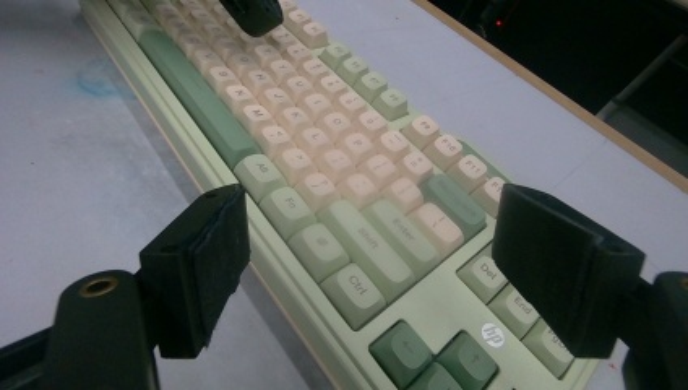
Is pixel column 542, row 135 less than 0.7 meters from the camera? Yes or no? Yes
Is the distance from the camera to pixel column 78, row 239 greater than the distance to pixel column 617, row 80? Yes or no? No
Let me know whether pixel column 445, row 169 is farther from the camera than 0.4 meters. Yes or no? No
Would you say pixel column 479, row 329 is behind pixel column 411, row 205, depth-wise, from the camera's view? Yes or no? No
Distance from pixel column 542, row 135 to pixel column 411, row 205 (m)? 0.229 meters
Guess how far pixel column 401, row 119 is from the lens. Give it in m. 0.226 meters, roughly.
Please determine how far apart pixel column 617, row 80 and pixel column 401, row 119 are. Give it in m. It comes to 1.576 meters.
